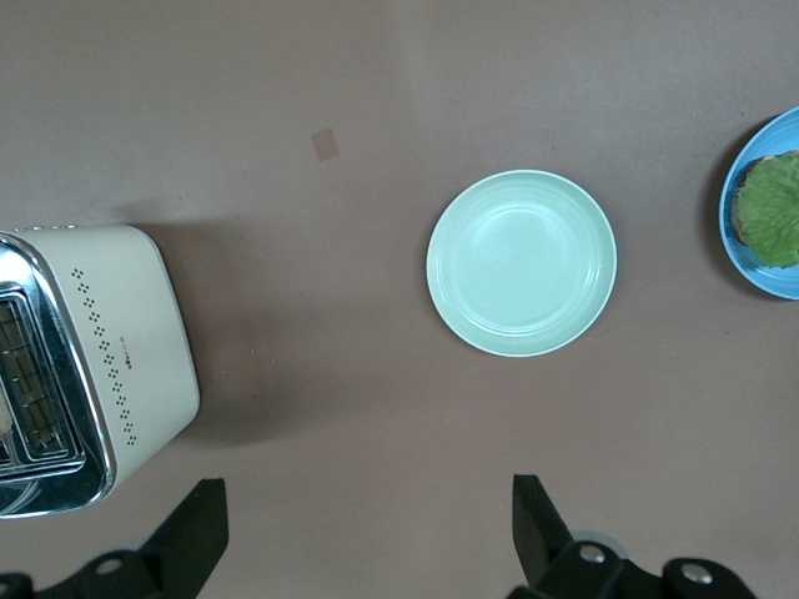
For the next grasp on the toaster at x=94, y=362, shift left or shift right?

Left.

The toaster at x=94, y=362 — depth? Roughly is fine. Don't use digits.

Four hundred twelve millimetres.

